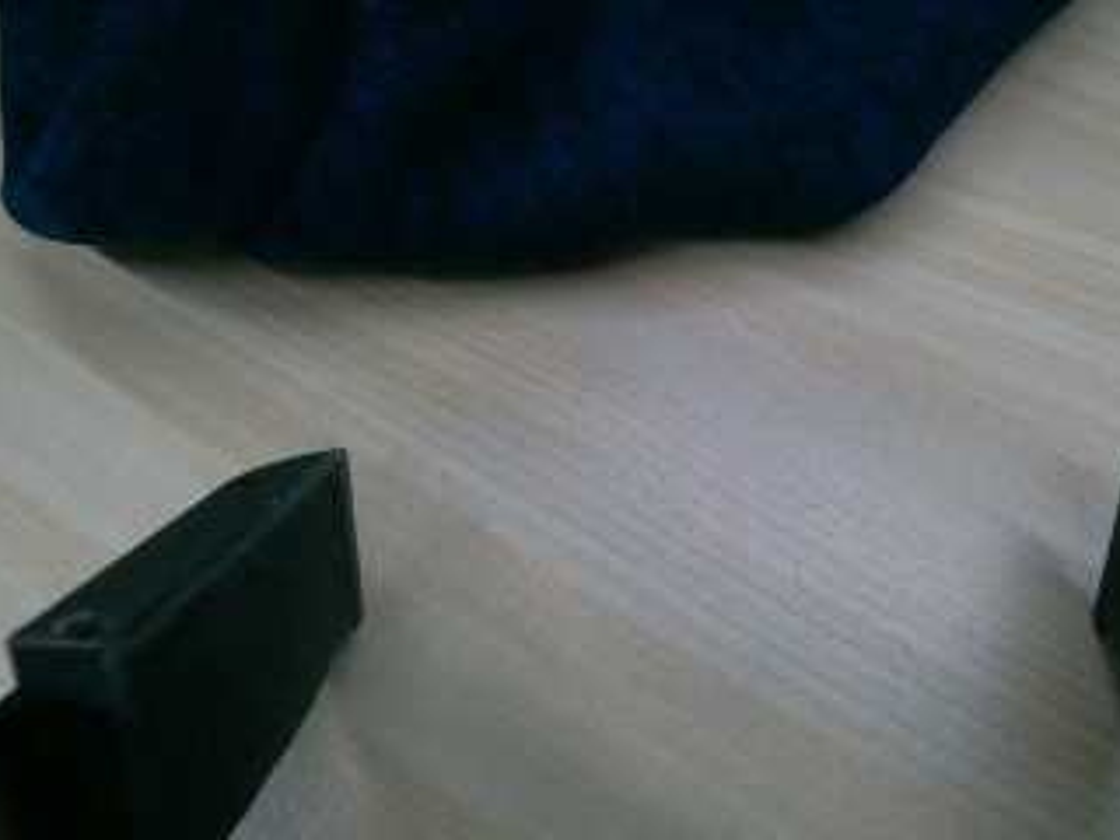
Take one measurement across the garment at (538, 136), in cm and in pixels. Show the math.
True span ≈ 15.0 cm
Endpoints: (5, 136), (939, 136)
Span in pixels = 939 − 5 = 934 px
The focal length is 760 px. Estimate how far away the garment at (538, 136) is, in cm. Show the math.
Distance = focal length × true span / span in pixels = 760 × 15.0 / 934 = 12.2 cm
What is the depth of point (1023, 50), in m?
0.146
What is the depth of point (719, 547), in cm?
10.3
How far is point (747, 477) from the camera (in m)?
0.108
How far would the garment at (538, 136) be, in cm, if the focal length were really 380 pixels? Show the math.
Distance = focal length × true span / span in pixels = 380 × 15.0 / 934 = 6.1 cm
